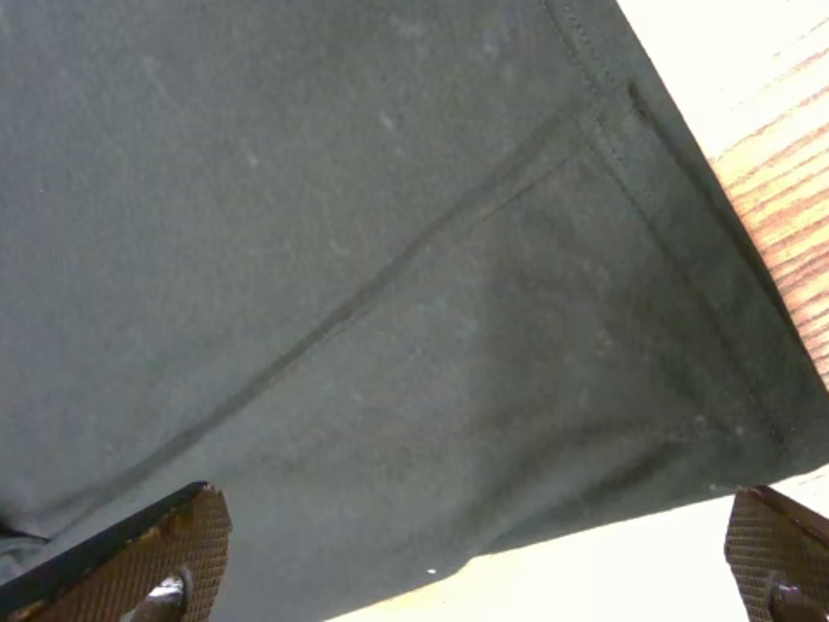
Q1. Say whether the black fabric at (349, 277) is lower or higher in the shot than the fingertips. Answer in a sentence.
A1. In the shot, the black fabric at (349, 277) appears higher than the fingertips.

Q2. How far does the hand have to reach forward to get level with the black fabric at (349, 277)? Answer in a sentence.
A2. The approach-axis offset between the TCP and the black fabric at (349, 277) is 13.1 cm.

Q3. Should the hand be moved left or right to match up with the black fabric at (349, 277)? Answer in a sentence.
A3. To grasp the black fabric at (349, 277), the jaws have to slide left.

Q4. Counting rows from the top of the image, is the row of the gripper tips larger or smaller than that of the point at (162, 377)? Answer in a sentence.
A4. The row number is larger for the gripper tips.

